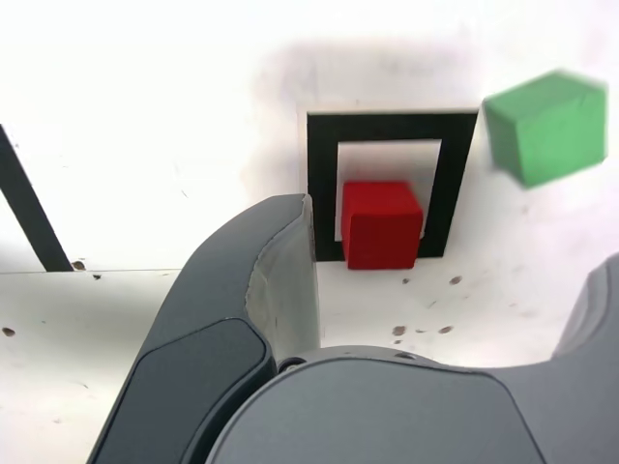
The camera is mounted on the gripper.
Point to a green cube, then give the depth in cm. (546, 126), 18 centimeters
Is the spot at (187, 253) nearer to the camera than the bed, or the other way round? not visible
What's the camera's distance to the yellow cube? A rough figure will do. not visible
